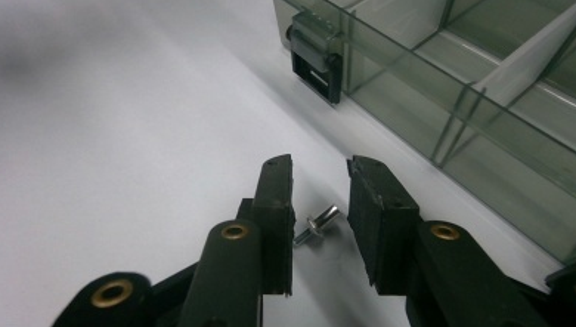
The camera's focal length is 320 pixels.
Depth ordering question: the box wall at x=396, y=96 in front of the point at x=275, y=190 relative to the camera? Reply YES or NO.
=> NO
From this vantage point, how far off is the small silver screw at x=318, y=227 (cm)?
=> 10.9
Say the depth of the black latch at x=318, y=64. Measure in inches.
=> 4.8
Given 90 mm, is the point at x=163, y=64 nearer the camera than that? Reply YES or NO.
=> NO
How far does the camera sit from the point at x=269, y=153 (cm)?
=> 13.1
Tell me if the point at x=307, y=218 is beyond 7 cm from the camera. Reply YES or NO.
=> YES
